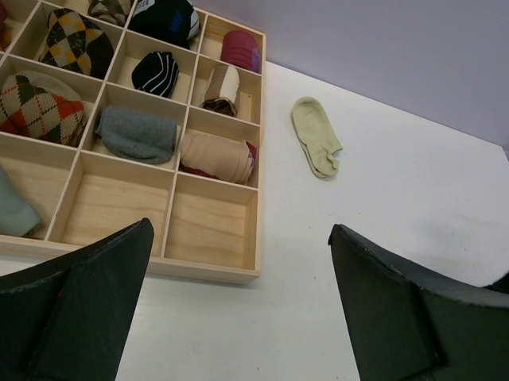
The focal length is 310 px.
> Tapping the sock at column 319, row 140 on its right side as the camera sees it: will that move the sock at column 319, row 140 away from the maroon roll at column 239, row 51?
no
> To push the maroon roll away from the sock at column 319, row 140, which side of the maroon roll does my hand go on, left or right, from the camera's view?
right
